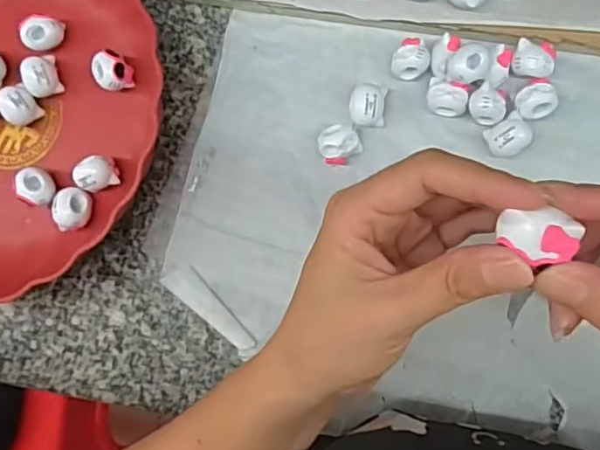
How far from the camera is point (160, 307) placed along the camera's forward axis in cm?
39.4

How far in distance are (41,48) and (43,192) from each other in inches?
3.83

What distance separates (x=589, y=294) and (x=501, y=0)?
220 mm

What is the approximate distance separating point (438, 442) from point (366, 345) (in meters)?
0.107

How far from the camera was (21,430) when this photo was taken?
0.701 meters

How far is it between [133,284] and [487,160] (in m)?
0.239

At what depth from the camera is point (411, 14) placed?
34.5 centimetres

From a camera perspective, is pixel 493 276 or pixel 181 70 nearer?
pixel 493 276

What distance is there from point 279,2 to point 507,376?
267 mm

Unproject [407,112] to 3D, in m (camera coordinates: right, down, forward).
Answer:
(0.067, -0.071, 0.362)

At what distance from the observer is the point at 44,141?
0.417 m

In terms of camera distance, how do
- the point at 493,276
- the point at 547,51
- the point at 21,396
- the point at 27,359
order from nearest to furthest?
the point at 493,276 → the point at 547,51 → the point at 27,359 → the point at 21,396

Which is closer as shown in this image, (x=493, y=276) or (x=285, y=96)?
(x=493, y=276)

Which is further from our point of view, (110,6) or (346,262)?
(110,6)

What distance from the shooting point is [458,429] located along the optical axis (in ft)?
0.986

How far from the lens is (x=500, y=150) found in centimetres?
33.5

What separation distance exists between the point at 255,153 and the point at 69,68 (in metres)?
0.146

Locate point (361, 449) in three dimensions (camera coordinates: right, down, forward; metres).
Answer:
(0.028, 0.100, 0.273)

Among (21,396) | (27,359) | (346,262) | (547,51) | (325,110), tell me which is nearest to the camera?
(346,262)

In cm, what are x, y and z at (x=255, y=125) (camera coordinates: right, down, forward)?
(-2.8, -6.5, 38.3)

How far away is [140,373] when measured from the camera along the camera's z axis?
0.396 metres

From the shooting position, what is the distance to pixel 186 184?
1.277 ft

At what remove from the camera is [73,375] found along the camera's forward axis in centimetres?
40.6
